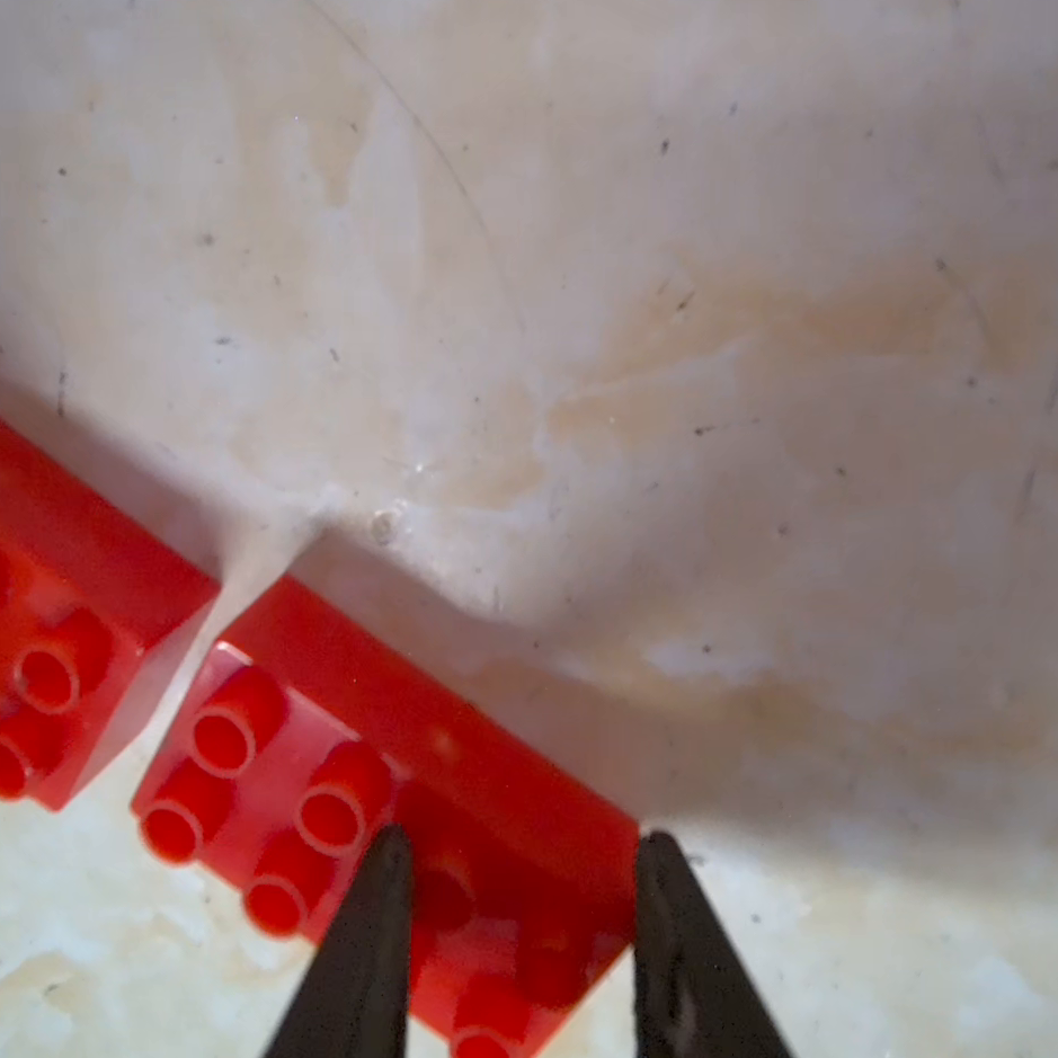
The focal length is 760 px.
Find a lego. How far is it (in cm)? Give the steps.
Pixel: (319, 739)
Edge pixels: (189, 689), (594, 981)
Apparent size = sqrt((594 - 189)^2 + (981 - 689)^2) = 499 px
Real size: about 6.4 cm
Depth = focal length * real size / apparent size = 760 * 6.4 / 499 = 9.7 cm
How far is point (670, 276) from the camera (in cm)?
9.6
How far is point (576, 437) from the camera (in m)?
0.103
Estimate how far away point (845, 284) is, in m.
0.093
